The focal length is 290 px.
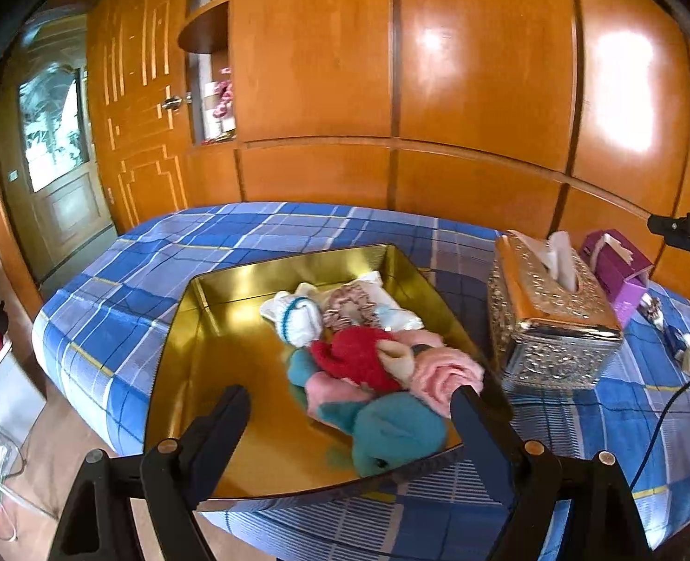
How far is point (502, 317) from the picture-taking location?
9.53 inches

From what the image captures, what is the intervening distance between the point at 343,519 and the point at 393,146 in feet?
1.986

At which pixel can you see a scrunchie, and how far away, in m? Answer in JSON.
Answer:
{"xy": [348, 306], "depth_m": 0.281}

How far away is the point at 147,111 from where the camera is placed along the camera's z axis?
3.163 ft

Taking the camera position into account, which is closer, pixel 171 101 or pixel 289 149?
pixel 289 149

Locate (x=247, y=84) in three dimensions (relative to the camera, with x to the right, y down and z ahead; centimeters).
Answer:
(-22.8, -46.5, 52.8)

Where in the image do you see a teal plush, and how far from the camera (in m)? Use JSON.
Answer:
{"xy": [390, 432], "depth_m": 0.147}

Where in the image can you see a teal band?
[297,318]

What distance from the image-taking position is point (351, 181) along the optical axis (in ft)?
2.001

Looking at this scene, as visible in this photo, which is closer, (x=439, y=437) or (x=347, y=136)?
(x=439, y=437)

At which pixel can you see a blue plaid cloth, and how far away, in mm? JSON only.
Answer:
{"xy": [167, 253], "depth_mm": 498}

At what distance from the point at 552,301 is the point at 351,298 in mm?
190

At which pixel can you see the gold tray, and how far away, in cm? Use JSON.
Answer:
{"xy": [199, 355], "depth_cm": 28.7}

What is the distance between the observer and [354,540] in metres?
0.141

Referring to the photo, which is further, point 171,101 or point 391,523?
point 171,101

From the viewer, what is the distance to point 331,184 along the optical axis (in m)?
0.627

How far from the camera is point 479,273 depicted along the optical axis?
15.85 inches

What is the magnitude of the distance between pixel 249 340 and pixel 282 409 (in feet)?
0.332

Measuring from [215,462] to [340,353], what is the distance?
0.146 meters

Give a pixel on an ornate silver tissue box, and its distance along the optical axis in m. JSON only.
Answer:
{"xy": [552, 327], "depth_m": 0.178}

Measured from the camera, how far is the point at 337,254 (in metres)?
0.369

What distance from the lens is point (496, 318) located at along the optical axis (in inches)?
10.18

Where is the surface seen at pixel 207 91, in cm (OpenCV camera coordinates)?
(-52.0, -73.1, 81.9)
